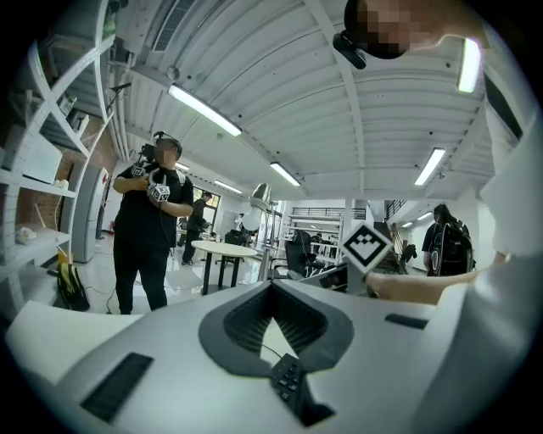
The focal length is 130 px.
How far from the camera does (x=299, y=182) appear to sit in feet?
10.965

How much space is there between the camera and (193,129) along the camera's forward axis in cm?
216.1

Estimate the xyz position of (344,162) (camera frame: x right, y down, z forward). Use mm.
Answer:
(1685, -1265, 2579)

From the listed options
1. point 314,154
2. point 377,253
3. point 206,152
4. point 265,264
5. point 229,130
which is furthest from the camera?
point 206,152

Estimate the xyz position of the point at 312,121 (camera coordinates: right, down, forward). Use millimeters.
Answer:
(685, -1569, 1755)

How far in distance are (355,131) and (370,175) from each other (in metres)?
1.783

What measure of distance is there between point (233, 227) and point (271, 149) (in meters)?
4.128

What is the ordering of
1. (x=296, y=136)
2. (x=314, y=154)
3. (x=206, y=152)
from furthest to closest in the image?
(x=206, y=152) > (x=314, y=154) > (x=296, y=136)

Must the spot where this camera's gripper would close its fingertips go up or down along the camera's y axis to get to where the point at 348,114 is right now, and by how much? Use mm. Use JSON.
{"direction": "up", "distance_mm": 1595}

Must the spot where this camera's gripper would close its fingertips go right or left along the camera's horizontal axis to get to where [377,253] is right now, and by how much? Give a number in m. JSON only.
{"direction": "right", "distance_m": 0.160}

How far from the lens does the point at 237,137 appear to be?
214.6 centimetres

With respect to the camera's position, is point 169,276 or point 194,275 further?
point 194,275

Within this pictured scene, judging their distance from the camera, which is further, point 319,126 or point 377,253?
point 319,126

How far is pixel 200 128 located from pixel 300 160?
236.0 centimetres

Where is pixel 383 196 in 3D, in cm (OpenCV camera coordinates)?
(359.5, -66.6, 326.3)

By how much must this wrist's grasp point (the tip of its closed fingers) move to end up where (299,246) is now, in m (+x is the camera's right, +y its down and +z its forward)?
(0.310, 0.276, 1.291)

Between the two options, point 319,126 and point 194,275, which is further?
point 194,275

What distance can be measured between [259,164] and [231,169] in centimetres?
107.5

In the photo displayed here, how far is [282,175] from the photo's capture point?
3005 millimetres

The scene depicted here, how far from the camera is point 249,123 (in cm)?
198.6

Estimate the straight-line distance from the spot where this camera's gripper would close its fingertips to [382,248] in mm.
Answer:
174

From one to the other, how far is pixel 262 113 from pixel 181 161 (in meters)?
2.988

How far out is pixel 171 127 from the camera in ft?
6.706

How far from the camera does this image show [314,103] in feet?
4.673

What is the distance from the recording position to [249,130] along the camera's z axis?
2185 millimetres

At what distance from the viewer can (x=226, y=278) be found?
2387mm

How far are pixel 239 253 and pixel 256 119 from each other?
7.167ft
